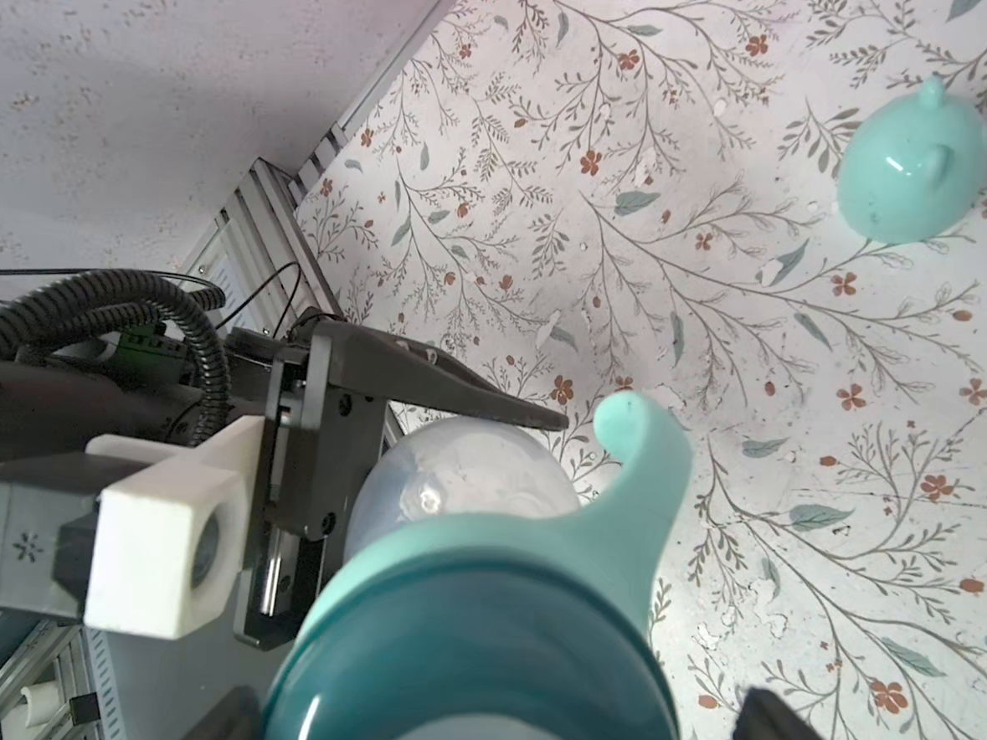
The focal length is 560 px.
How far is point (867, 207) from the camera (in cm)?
30.2
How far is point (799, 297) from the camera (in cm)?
33.8
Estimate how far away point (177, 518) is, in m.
0.12
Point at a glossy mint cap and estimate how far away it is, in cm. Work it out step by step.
Location: (912, 176)
Endpoints: (862, 125), (966, 211)
Size in the image = sqrt((966 - 862)^2 + (211 - 125)^2) = 135 px
Actual size: about 6.6 cm
Depth = focal length * actual size / size in the image = 560 * 6.6 / 135 = 27.4 cm
